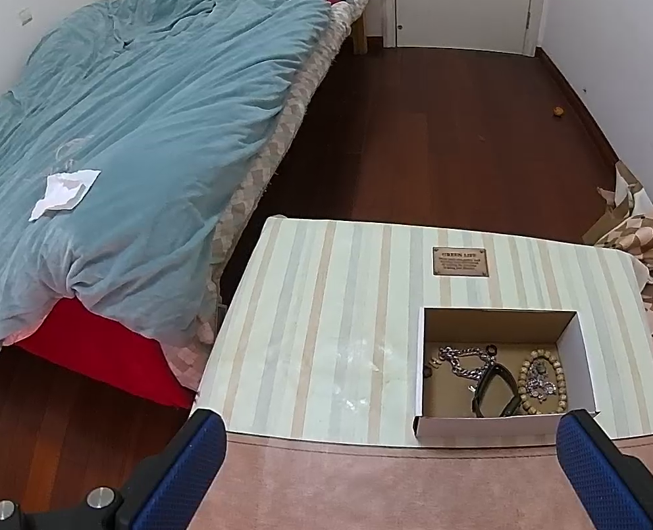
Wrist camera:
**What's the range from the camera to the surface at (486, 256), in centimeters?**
52.5 centimeters

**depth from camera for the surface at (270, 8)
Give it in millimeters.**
1120 millimeters

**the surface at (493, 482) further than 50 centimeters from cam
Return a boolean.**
False

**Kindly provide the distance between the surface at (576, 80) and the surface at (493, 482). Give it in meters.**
1.943 meters

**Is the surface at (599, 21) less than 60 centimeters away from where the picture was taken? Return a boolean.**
False

